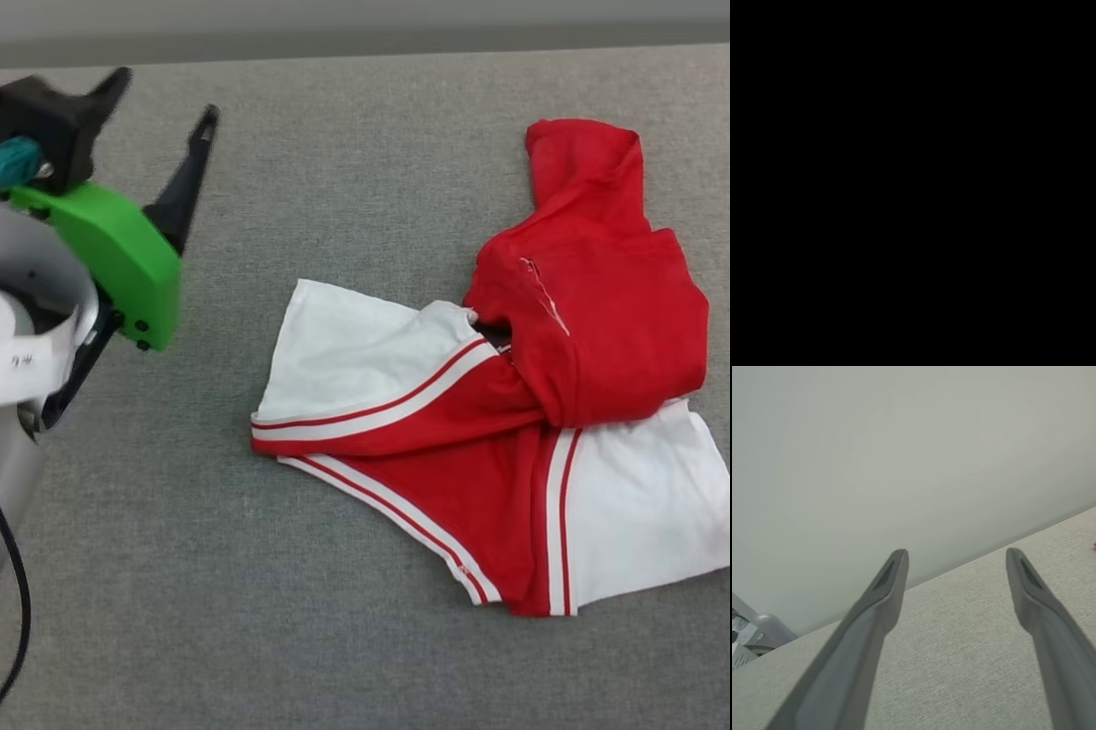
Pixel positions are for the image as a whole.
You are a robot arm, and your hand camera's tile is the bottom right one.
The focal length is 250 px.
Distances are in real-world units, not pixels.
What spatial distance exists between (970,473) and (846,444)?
246mm

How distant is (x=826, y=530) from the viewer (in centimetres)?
51.2

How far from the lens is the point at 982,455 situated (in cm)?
48.5

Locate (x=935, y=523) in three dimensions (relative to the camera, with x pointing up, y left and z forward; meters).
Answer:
(0.055, -0.050, 0.560)

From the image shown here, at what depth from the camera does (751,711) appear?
0.297 meters

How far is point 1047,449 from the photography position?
510 millimetres

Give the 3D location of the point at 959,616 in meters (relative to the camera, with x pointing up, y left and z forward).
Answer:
(-0.085, -0.056, 0.299)

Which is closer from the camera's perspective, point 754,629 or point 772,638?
point 772,638

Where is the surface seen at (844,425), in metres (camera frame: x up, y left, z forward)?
(0.196, 0.112, 0.403)

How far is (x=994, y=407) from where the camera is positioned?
0.433 metres

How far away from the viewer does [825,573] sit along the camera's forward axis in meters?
0.573

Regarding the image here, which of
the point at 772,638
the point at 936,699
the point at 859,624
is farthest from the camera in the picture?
the point at 772,638

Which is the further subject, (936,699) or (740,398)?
(740,398)

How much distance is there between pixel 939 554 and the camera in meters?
0.620

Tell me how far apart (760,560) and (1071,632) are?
0.572 meters

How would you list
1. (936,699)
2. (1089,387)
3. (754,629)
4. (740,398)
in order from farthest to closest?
(754,629) > (1089,387) > (740,398) > (936,699)

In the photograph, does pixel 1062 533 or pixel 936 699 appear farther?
pixel 1062 533

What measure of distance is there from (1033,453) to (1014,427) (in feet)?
0.279

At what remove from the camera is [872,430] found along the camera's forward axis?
41.6 cm

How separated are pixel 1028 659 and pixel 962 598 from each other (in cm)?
11.0

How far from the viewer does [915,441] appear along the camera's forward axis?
0.441 m

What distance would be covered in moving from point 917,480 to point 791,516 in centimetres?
24.2

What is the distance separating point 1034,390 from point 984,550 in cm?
37.7
